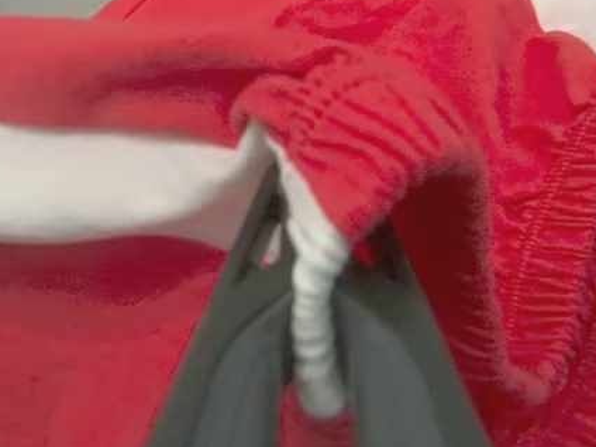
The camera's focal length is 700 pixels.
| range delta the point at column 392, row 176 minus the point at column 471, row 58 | -0.12 m |
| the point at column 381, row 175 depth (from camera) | 0.08 m |
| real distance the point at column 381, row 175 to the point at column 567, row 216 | 0.10 m |
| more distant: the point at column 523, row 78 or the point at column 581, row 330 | the point at column 523, row 78 |
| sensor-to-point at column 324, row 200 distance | 0.08 m |
